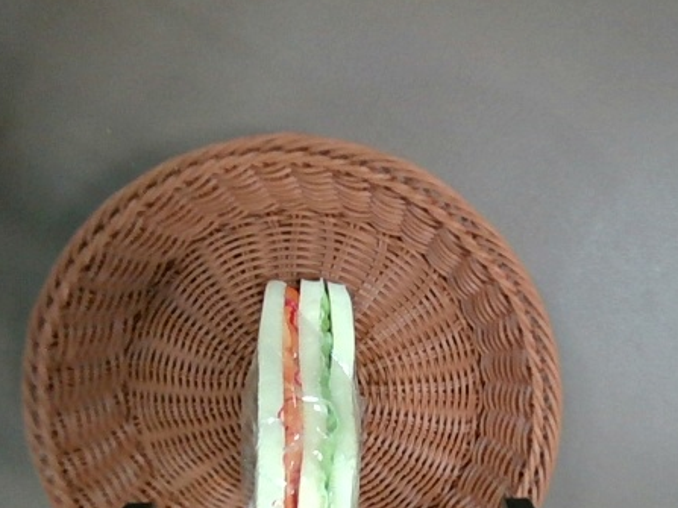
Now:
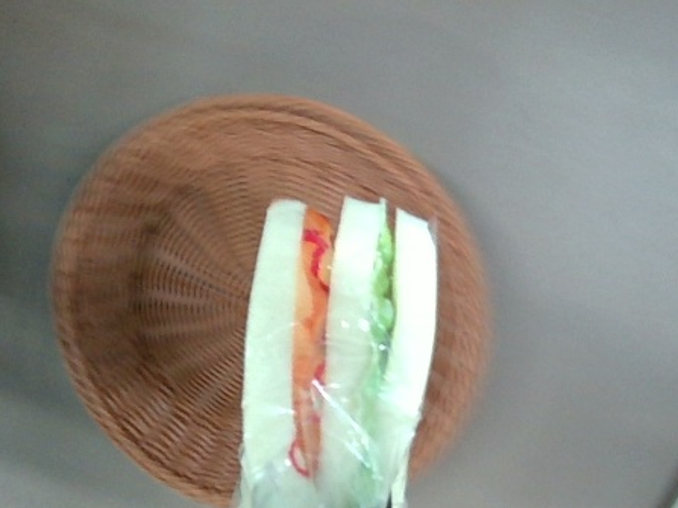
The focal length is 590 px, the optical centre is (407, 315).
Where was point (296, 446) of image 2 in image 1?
moved
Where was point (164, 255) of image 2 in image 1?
[180, 300]
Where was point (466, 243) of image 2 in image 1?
[554, 364]
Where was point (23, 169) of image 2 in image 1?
[32, 163]
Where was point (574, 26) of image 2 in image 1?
out of view
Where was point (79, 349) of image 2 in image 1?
[48, 396]
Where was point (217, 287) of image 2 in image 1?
[235, 349]
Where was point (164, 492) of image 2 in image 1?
out of view
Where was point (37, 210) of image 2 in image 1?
[35, 214]
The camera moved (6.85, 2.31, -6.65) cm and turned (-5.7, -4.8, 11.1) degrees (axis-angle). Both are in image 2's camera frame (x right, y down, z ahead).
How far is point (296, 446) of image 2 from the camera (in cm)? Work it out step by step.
Same point in image 1: it moved, so can't triangulate
Estimated depth: about 14.1 cm
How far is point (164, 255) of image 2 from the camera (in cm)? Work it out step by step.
Same point in image 1: (180, 300)
Lens distortion: small
With the camera's turn undone = (180, 300) rotated by (5.7, 4.8, -11.1) degrees = (230, 281)
Shift in x = 230 - 164 = 66 px
Pixels from centre = 230 - 407 = -177 px
Depth = (focal length * move right - pixels from centre * move ahead) / shift = (590 * 6.85 - (-177) * (-6.65)) / 66 = (4041.5 - 1177.05) / 66 = 2864.45 / 66 = 43.4 cm
